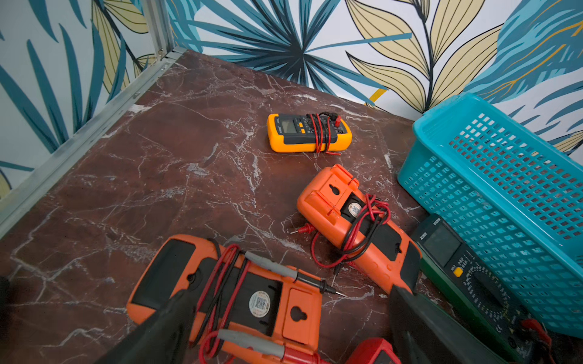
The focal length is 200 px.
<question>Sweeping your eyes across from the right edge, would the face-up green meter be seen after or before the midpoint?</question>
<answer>before</answer>
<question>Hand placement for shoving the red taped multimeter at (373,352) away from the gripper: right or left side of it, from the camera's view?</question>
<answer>left</answer>
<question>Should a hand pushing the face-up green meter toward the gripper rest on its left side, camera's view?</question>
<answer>no</answer>
